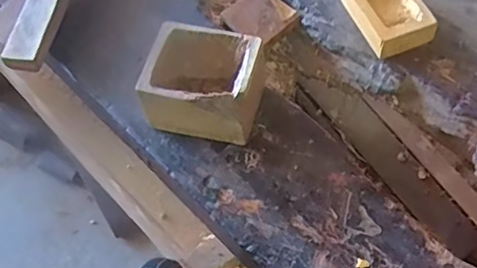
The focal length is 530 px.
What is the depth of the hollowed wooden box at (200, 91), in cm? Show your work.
Edges: (141, 70), (263, 93)
True span ≈ 11.5 cm
Span in the image = √((263 − 141)² + (93 − 70)²) = 124 px
Distance = focal length × true span ÷ span in the image = 530 × 11.5 ÷ 124 = 49.2 cm
